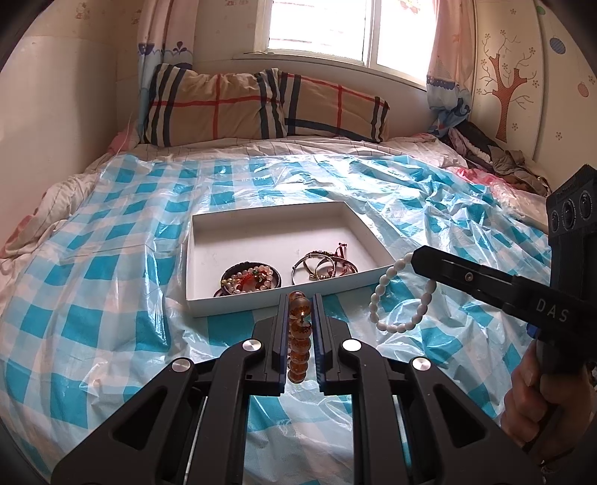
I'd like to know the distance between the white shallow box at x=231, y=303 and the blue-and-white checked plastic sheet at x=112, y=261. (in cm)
22.3 cm.
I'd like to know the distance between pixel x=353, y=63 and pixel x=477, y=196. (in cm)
97.2 cm.
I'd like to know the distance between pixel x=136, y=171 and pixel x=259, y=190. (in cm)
43.8 cm.
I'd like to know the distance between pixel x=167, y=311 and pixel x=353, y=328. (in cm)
23.0 cm.
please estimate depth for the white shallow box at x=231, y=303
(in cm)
25.4 cm.
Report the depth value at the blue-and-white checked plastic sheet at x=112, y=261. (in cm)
27.9 cm.
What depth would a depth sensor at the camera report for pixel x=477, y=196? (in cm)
52.9 cm.
